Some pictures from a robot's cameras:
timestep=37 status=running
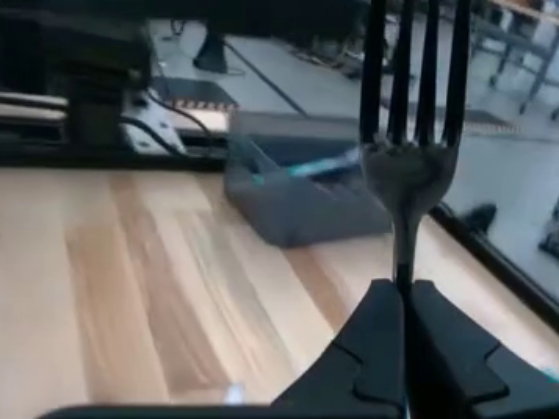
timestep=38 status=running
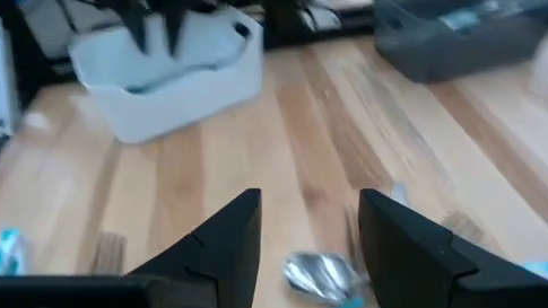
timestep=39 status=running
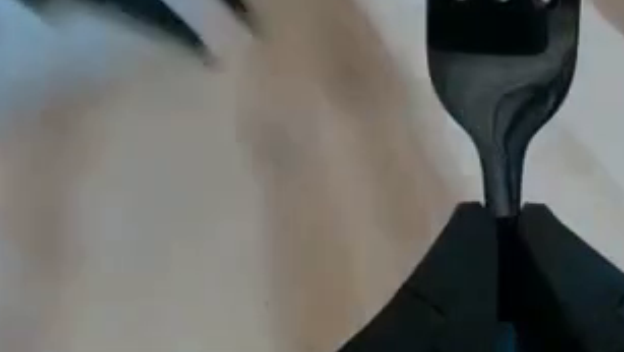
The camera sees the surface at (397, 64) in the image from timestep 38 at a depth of forty-six centimetres.
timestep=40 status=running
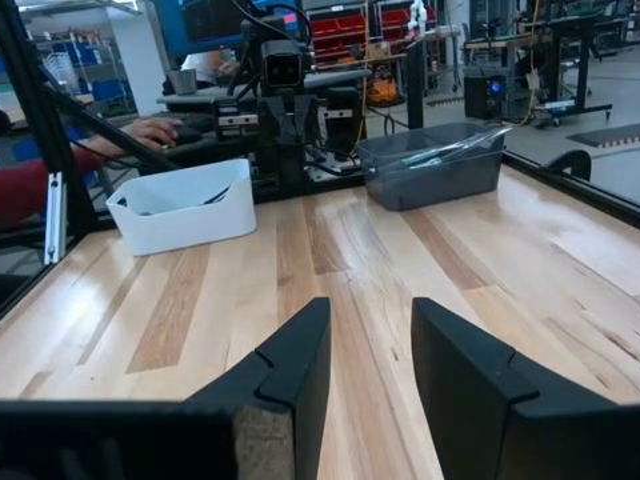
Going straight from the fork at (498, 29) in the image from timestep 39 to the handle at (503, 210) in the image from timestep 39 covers three centimetres.
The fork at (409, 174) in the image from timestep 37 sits ten centimetres from the camera.
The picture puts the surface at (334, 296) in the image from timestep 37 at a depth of forty-four centimetres.
